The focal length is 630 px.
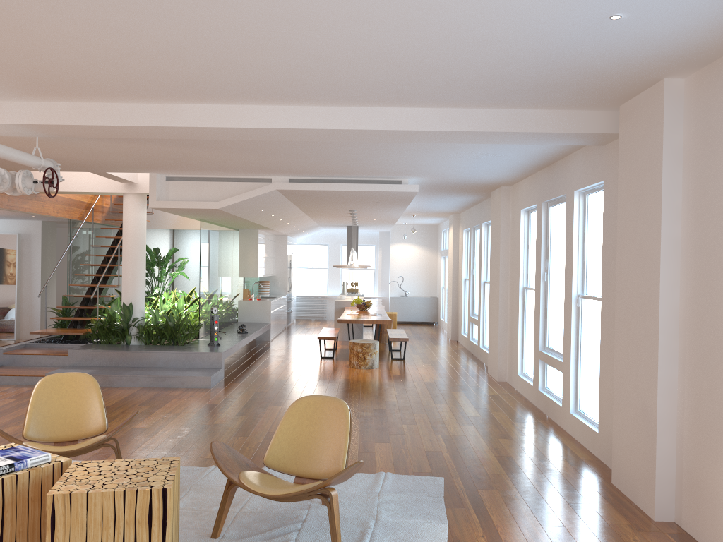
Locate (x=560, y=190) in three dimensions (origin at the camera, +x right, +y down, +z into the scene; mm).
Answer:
(2039, -822, 6423)

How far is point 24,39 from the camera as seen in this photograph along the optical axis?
11.3ft

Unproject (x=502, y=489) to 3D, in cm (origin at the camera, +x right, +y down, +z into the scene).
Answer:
(101, 156, 448)

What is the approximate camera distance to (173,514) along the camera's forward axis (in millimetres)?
3099

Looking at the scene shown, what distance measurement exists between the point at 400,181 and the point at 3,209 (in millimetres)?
5487

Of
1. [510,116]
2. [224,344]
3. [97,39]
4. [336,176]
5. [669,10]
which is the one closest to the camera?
[669,10]

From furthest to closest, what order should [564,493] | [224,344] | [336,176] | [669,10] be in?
[224,344] → [336,176] → [564,493] → [669,10]

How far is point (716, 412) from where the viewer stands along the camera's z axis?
11.5ft

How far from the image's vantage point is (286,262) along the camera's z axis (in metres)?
15.3

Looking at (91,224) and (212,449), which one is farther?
(91,224)

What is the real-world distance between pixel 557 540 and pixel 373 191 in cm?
514

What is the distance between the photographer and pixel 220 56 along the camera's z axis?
12.0 feet

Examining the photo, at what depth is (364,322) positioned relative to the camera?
1007 cm

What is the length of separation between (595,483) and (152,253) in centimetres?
973

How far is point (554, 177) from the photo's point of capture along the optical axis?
663cm

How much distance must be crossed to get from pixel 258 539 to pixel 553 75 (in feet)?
10.9

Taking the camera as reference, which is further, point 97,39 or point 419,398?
point 419,398

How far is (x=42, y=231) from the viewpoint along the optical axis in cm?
1235

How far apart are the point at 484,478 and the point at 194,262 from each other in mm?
10001

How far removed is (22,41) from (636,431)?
4500mm

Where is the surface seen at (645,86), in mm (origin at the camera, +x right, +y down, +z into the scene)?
(1868, -1214, 4116)

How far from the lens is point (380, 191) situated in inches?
314
